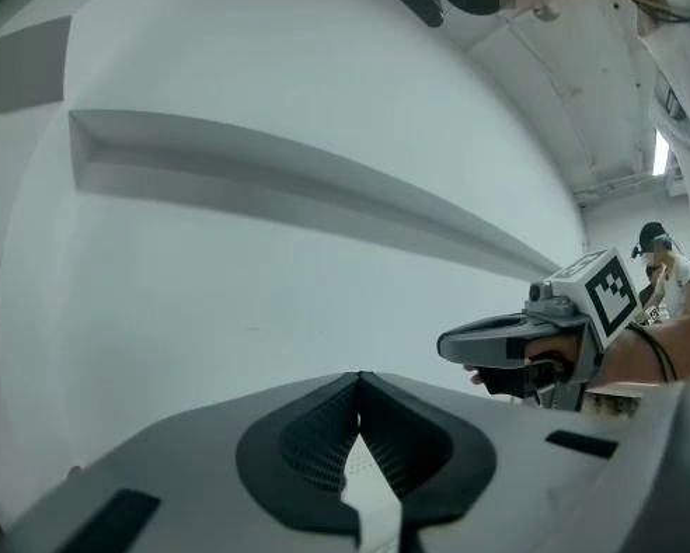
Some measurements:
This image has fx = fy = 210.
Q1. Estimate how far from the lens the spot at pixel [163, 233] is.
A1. roughly 460 millimetres

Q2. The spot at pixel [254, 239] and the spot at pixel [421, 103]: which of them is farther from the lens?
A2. the spot at pixel [421, 103]

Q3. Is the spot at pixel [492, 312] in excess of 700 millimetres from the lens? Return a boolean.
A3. true

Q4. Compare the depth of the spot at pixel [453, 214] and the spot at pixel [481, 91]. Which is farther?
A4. the spot at pixel [481, 91]

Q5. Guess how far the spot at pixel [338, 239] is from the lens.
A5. roughly 661 millimetres

